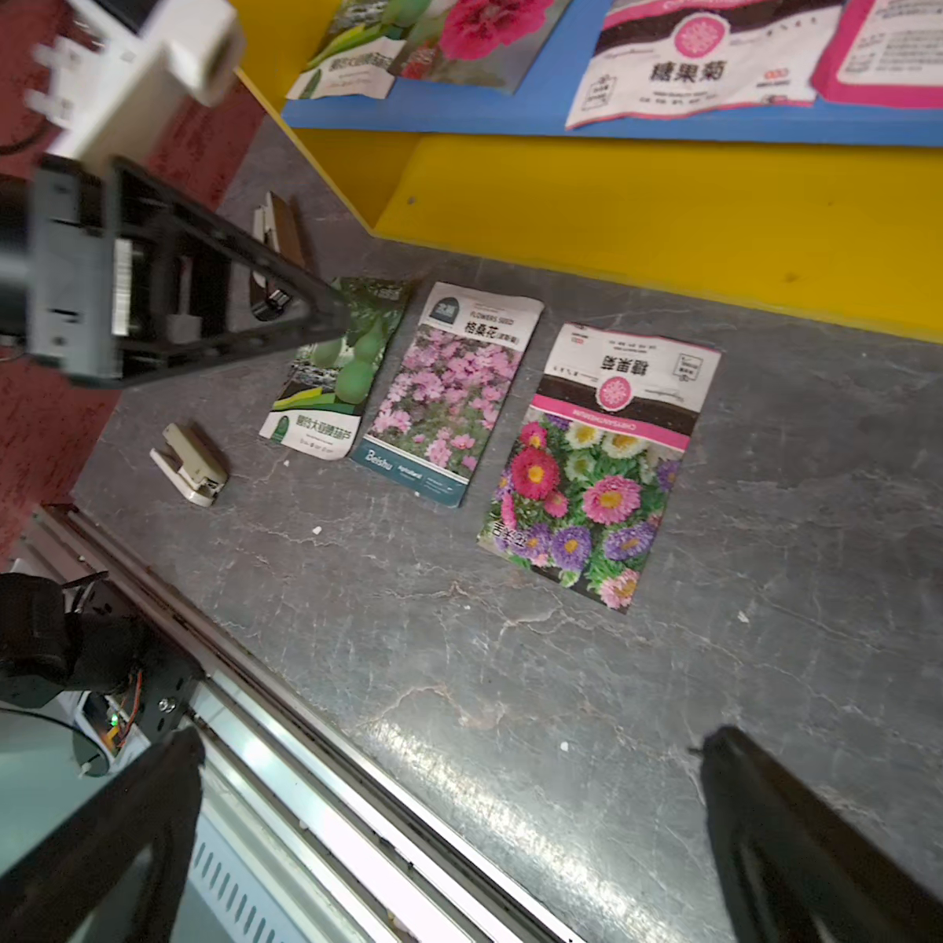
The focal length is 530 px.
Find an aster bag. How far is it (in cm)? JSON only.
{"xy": [605, 434], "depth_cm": 36.7}
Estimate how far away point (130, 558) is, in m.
0.573
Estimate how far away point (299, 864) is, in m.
0.376
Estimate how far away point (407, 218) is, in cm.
51.5
